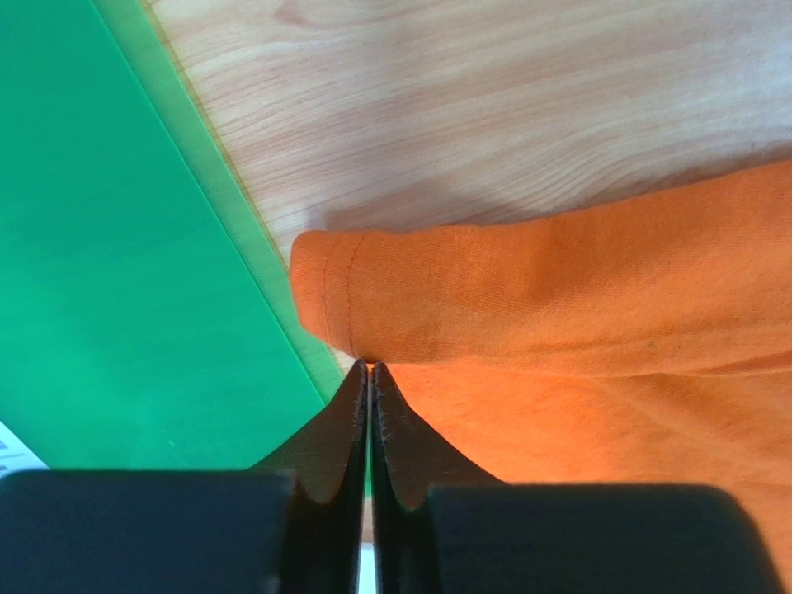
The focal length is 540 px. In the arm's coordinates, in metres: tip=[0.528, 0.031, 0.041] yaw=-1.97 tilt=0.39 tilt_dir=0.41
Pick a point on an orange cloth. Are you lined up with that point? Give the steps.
Orange cloth: pixel (641, 339)
Spot straight below the gripper: (390, 324)
Error right in the picture ≈ 0.066 m
Error up in the picture ≈ 0.018 m (as if seen from straight overhead; perspective puts the point's pixel below the landing spot)
Picture right, in the arm's axes = (cos(yaw), sin(yaw)) = (cos(-1.97), sin(-1.97)) = (-0.389, -0.921)
Picture up, in the arm's axes = (-sin(yaw), cos(yaw)) = (0.921, -0.389)
Move = error right * picture right + error up * picture up = 0.066 * (-0.389, -0.921) + 0.018 * (0.921, -0.389) = (-0.009, -0.068) m
Target = tip + move = (0.528, 0.031) + (-0.009, -0.068) = (0.519, -0.037) m
Length of the move = sqrt((-0.009)^2 + (-0.068)^2) = 0.069 m
Lined up (within 0.02 m)? 0.069 >= 0.02, so no
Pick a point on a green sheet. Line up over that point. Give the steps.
Green sheet: pixel (47, 285)
Spot straight below the gripper: (390, 324)
Error right in the picture ≈ -0.135 m
Error up in the picture ≈ -0.010 m (as if seen from straight overhead; perspective puts the point's pixel above the landing spot)
Picture right, in the arm's axes = (cos(yaw), sin(yaw)) = (cos(-1.97), sin(-1.97)) = (-0.389, -0.921)
Picture up, in the arm's axes = (-sin(yaw), cos(yaw)) = (0.921, -0.389)
Move = error right * picture right + error up * picture up = -0.135 * (-0.389, -0.921) + (-0.010) * (0.921, -0.389) = (0.043, 0.128) m
Target = tip + move = (0.528, 0.031) + (0.043, 0.128) = (0.571, 0.159) m
Length of the move = sqrt(0.043^2 + 0.128^2) = 0.135 m
Already lined up (within 0.02 m)? 0.135 >= 0.02, so no
